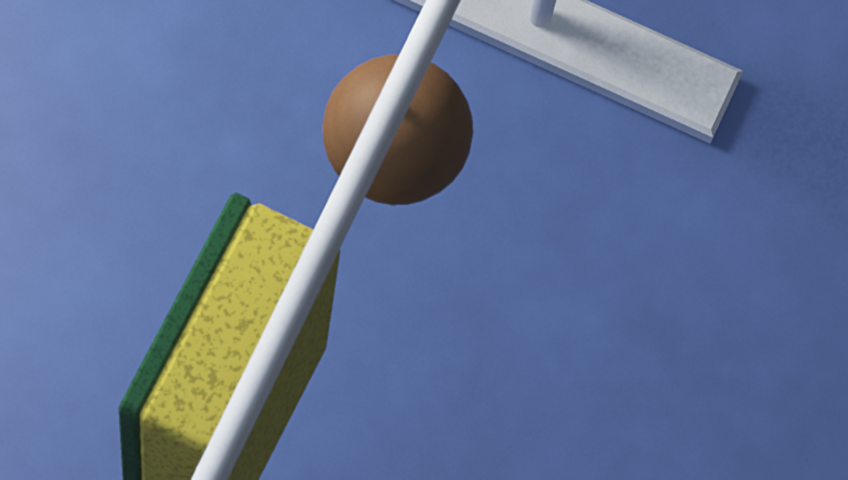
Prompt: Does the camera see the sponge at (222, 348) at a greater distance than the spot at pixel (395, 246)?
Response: no

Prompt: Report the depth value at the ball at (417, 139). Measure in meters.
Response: 1.06 metres, roughly.

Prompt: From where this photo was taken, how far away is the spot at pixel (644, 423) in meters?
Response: Depth: 1.44 metres.

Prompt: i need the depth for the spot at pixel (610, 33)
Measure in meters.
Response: Roughly 1.47 metres.

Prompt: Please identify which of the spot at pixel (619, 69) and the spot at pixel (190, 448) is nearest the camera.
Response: Looks like the spot at pixel (190, 448).

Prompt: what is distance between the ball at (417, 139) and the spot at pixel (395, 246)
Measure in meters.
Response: About 0.40 metres, straight-line.

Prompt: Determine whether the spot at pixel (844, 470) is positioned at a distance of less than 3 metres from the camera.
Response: yes

